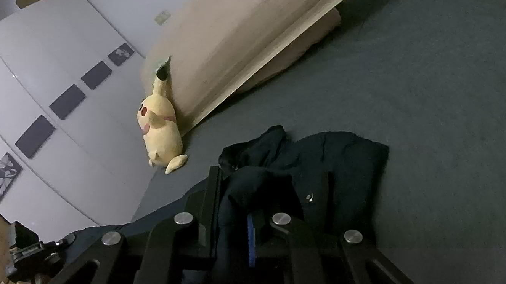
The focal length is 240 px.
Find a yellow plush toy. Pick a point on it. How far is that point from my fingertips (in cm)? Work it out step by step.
Where the fingertips would meet: pixel (228, 174), depth ≈ 12.9 cm
Yellow plush toy: pixel (155, 113), depth ≈ 88.9 cm
Forward = object depth - fingertip depth = 88.9 - 12.9 = 76.0 cm
Right of the fingertips ≈ -27.7 cm
Down from the fingertips ≈ -2.3 cm
Total distance = √(forward² + right² + down²) = √(76.0² + (-27.7)² + (-2.3)²) = 80.9 cm
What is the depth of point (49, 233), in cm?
101.1
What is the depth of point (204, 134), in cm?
88.7
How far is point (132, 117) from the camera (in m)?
1.979
